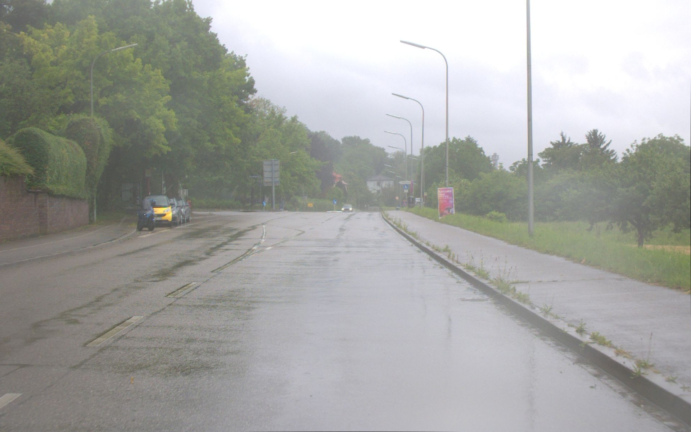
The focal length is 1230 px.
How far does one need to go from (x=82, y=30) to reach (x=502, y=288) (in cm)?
5447

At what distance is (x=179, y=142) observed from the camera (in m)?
70.8

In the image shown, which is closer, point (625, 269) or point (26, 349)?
point (26, 349)

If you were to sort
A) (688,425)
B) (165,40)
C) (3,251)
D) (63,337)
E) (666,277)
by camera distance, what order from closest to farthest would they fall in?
(688,425)
(63,337)
(666,277)
(3,251)
(165,40)

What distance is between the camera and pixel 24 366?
34.8 feet

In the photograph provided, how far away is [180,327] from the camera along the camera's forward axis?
14041 mm

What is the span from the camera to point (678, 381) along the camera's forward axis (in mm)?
9323

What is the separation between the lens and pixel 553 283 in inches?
738

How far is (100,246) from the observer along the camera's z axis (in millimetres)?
32971

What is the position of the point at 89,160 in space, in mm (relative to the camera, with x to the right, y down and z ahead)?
(-10446, -2113, 50694)

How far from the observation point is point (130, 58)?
209 feet

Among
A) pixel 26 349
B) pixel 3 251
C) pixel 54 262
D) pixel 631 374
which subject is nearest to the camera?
pixel 631 374

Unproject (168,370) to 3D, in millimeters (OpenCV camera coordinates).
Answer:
(-1507, 1367, 10645)

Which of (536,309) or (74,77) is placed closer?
(536,309)

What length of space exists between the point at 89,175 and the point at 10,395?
4307cm

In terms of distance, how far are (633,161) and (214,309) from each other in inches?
2400

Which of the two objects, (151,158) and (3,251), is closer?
(3,251)

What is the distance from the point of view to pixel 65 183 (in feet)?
143

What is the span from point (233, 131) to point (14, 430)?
70.5 metres

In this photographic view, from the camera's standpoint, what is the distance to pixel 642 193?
69637 mm

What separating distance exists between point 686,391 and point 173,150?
206 feet

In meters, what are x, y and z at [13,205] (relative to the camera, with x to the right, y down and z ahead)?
(-9.59, -0.18, 35.85)

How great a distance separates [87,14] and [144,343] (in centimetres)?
6085
